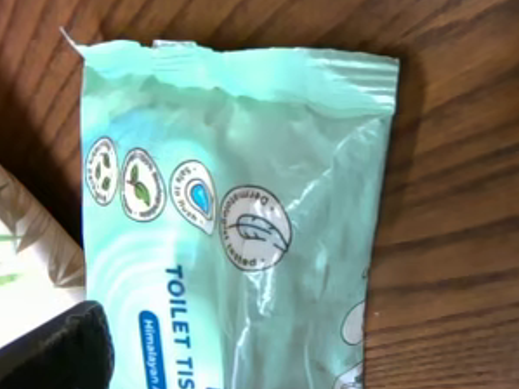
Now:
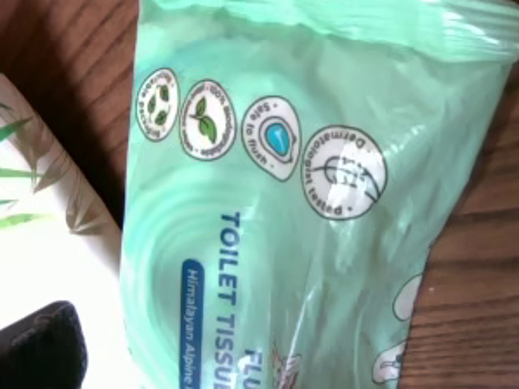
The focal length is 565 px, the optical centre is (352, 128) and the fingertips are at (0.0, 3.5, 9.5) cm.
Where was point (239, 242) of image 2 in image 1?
[185, 292]
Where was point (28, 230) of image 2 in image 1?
[15, 288]
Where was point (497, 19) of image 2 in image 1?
[374, 76]
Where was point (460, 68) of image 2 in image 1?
[346, 124]
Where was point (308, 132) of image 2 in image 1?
[221, 193]
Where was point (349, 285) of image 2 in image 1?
[279, 325]
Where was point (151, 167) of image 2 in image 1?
[103, 229]
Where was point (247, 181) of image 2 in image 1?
[181, 237]
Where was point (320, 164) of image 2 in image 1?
[233, 221]
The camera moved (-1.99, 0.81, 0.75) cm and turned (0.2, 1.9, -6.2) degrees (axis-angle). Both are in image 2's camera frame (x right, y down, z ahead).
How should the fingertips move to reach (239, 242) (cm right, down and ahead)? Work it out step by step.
In image 1: (185, 292)
Lens distortion: small
Without the rotation = (185, 292) rotated by (-0.2, -1.9, 6.2) degrees = (147, 276)
Disparity in x = 147 - 239 = -92 px
Pixels from centre = 147 - 352 = -205 px
Depth = (focal length * move right - pixels from centre * move ahead) / disparity = (565 * (-1.99) - (-205) * 0.75) / (-92) = (-1124.35 - (-153.75)) / (-92) = -970.6 / (-92) = 10.6 cm
Right of the camera = (x - centre x) * depth / focal length = (239 - 352) * 10.6 / 565 = -2.1 cm
Down from the camera = (y - centre y) * depth / focal length = (242 - 128) * 10.6 / 565 = 2.1 cm
Offset = (right, down, depth) - fingertips = (-2.1, 2.1, 10.6) - (0.0, 3.5, 9.5) = (-2.1, -1.4, 1.1) cm
Between the fingers? maybe
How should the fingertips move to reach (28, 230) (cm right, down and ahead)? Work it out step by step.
In image 1: (15, 288)
Lens distortion: small
Without the rotation = (15, 288) rotated by (-0.2, -1.9, 6.2) degrees = (-27, 254)
Disparity in x = -27 - 28 = -55 px
Pixels from centre = -27 - 352 = -379 px
Depth = (focal length * move right - pixels from centre * move ahead) / disparity = (565 * (-1.99) - (-379) * 0.75) / (-55) = (-1124.35 - (-284.25)) / (-55) = -840.1 / (-55) = 15.3 cm
Right of the camera = (x - centre x) * depth / focal length = (28 - 352) * 15.3 / 565 = -8.8 cm
Down from the camera = (y - centre y) * depth / focal length = (230 - 128) * 15.3 / 565 = 2.8 cm
Offset = (right, down, depth) - fingertips = (-8.8, 2.8, 15.3) - (0.0, 3.5, 9.5) = (-8.8, -0.7, 5.8) cm
Between the fingers? no
